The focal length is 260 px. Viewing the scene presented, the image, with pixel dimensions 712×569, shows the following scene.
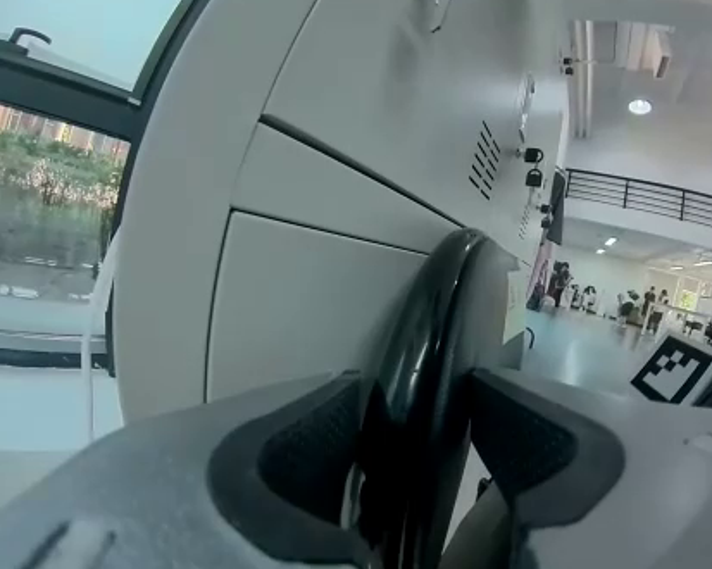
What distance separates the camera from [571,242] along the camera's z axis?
5.151 m

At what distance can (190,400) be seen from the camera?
0.089 meters

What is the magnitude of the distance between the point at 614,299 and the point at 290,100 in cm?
777.5

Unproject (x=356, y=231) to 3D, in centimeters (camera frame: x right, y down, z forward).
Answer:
(0.0, -2.4, 12.0)

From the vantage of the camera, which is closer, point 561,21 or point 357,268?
point 357,268

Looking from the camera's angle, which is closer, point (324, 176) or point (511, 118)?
point (324, 176)

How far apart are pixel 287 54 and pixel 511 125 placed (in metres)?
0.283

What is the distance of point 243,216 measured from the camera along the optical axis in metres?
0.083

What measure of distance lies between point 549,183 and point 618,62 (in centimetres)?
598.1

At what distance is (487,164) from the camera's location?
209mm

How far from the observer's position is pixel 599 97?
336.9cm

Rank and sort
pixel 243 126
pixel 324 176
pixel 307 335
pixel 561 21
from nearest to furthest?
pixel 243 126 < pixel 324 176 < pixel 307 335 < pixel 561 21

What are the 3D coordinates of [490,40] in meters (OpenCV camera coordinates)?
(0.107, -0.209, 0.144)

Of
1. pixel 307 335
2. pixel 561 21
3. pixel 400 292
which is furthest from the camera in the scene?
pixel 561 21

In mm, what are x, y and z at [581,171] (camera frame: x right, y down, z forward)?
(5357, -2610, 4388)

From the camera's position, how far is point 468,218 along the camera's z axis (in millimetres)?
208

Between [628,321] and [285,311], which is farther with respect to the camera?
[628,321]

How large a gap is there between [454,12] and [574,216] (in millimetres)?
7049

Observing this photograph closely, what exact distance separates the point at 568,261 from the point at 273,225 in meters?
7.531

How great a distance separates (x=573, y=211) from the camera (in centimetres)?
473.9

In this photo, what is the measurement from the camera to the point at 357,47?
0.268ft

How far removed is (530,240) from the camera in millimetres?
515

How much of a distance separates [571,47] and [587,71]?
70.5cm
